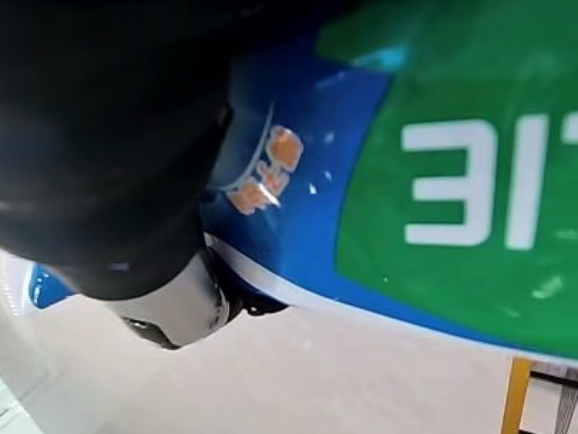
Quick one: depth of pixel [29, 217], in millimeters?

71

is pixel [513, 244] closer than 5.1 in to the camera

Yes

